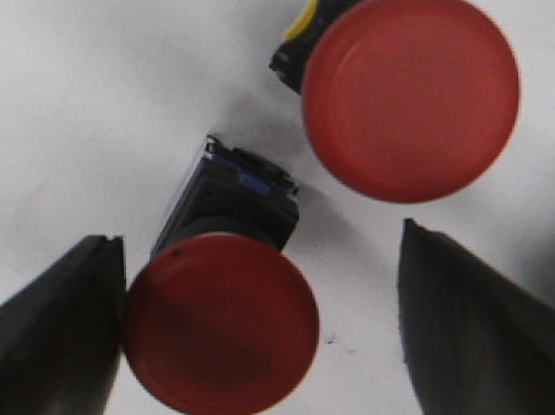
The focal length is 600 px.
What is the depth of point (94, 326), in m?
0.104
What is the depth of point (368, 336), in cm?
20.2
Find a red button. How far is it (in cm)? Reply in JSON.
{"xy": [411, 80], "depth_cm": 10.4}
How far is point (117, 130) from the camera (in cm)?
18.3
